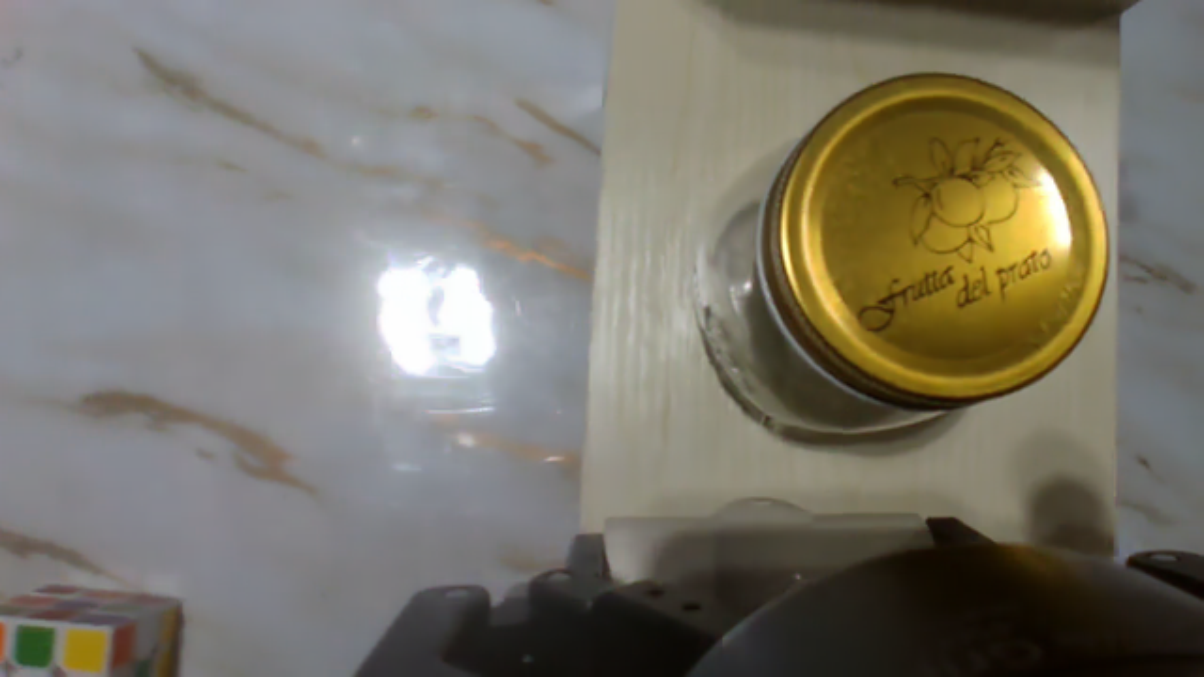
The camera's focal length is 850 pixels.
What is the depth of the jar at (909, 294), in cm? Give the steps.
Actual size: about 6.7 cm
Edges: (847, 102), (947, 410)
Apparent size = sqrt((947 - 847)^2 + (410 - 102)^2) = 324 px
Depth = focal length * actual size / apparent size = 850 * 6.7 / 324 = 17.6 cm
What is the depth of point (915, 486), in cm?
26.4
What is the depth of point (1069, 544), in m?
0.266
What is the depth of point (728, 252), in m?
0.221
